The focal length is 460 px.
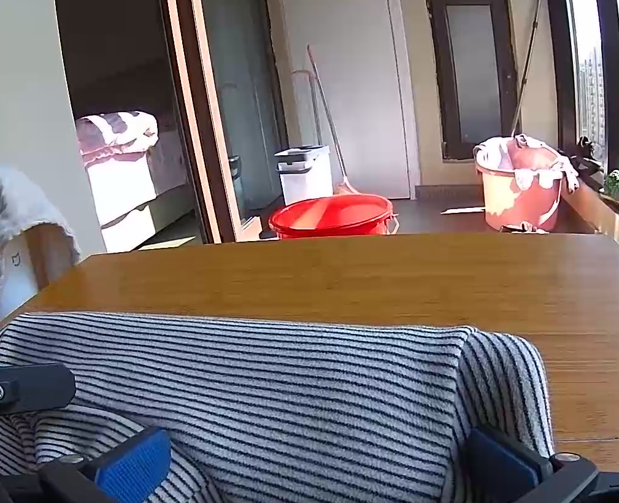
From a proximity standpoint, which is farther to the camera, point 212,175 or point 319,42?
point 319,42

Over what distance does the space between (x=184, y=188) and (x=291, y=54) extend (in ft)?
3.152

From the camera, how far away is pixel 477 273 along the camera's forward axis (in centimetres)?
33.4

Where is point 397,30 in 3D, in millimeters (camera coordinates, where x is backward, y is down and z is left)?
(-2190, -1180, -447)

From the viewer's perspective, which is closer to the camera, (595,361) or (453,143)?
(595,361)

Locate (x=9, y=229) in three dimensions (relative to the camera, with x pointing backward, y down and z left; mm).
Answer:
(-405, -35, 311)

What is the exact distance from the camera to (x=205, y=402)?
0.160 meters

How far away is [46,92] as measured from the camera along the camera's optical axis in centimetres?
80.2

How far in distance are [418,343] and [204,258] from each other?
1.062ft

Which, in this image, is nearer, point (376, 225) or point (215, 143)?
point (376, 225)

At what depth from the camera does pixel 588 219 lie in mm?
1674

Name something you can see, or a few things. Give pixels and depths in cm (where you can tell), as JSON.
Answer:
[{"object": "red basin", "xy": [330, 216]}, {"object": "pink bucket", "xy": [521, 182], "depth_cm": 168.8}, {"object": "white bin", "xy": [306, 173], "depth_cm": 196.8}]

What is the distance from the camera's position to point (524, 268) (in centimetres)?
33.2

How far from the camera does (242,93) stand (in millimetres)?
2360

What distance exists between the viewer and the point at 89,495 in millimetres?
67

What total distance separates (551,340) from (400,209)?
6.974 feet

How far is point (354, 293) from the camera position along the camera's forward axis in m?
0.333

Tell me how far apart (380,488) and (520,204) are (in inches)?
72.54
